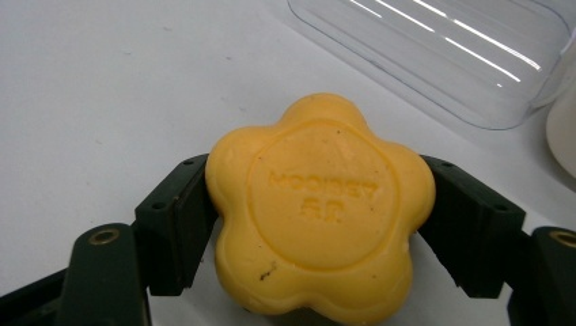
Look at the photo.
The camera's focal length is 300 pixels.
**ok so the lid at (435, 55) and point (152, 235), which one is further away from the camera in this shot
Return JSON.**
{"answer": "lid at (435, 55)"}

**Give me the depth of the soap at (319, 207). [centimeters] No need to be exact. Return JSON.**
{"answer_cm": 6}

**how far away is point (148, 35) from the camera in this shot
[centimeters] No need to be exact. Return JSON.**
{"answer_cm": 14}

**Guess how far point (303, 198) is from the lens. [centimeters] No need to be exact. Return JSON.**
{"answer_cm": 6}

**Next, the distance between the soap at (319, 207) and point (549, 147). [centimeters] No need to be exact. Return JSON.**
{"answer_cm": 12}

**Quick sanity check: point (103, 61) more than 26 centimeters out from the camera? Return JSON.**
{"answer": false}

